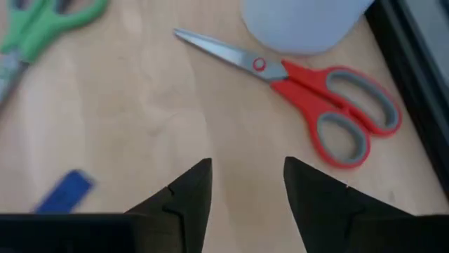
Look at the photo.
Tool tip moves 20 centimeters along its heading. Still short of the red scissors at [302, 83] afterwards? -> no
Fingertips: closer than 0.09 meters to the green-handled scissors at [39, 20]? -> no
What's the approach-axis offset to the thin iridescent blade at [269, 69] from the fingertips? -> Close to 3.7 inches.
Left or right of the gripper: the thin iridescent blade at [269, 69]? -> My answer: right.
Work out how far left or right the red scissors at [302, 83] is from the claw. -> It comes to 2.0 inches to the right.
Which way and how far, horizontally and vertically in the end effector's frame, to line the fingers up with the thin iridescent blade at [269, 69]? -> Aligning the claw with the thin iridescent blade at [269, 69] in the end effector's frame takes 1.0 inches to the right and 1.4 inches up.
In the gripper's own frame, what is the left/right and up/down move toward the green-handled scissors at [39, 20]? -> Shift 6.6 inches to the left and 2.9 inches up.
